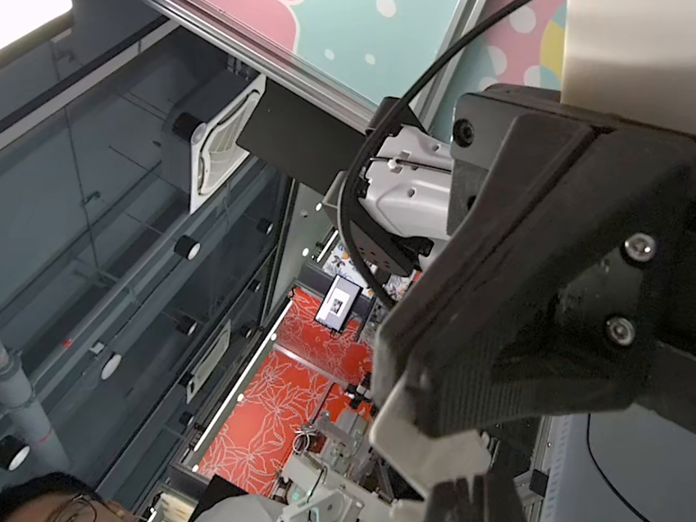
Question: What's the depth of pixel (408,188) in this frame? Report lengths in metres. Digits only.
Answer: 0.351

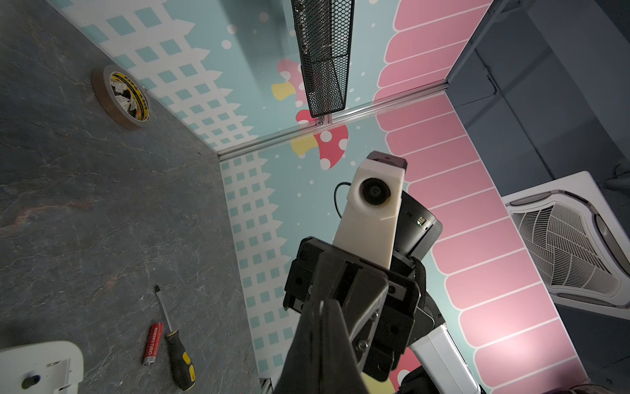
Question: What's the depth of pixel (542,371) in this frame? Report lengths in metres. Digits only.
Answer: 0.684

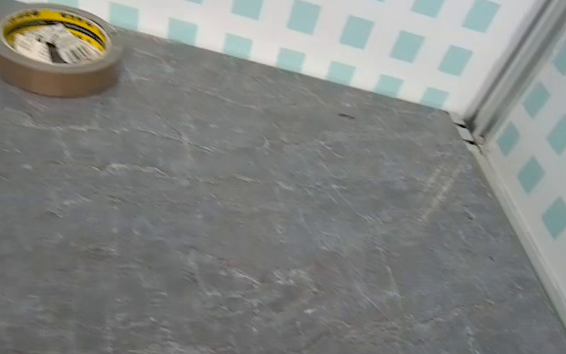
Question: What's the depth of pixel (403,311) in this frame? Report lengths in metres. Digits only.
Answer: 0.321

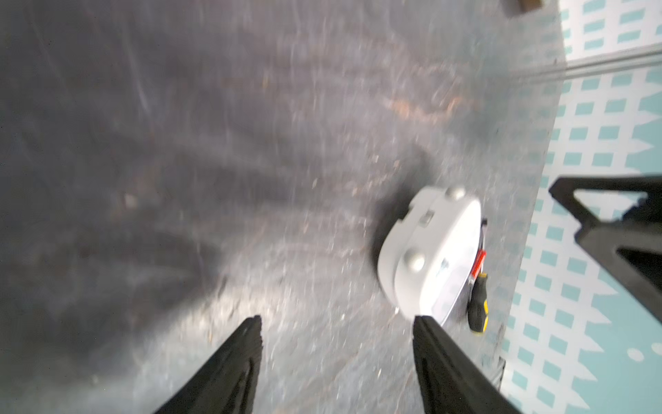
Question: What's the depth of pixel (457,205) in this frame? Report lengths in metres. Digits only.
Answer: 0.160

